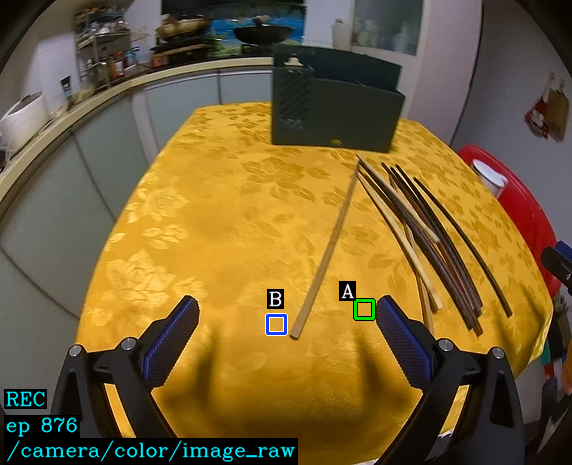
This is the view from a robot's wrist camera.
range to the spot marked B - 15 cm
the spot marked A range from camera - 16 cm
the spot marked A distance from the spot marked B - 7 cm
